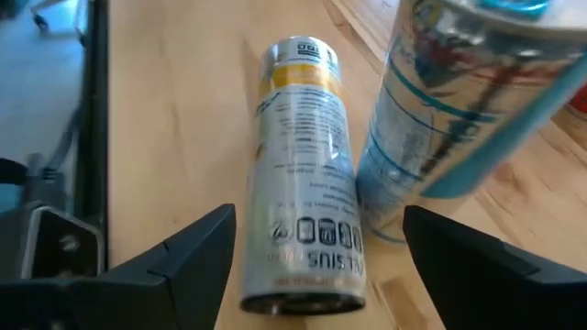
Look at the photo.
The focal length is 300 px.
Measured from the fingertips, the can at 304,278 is 24 millimetres away.
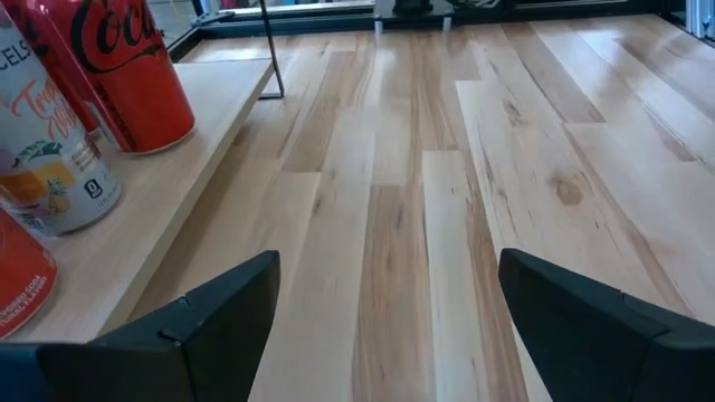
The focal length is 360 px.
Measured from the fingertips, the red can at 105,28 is 234 millimetres away.
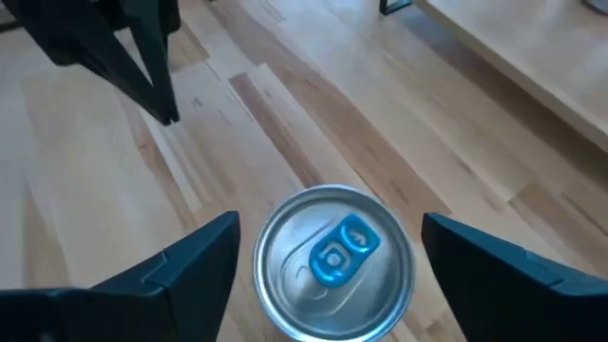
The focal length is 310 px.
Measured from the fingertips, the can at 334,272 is 18 millimetres away.
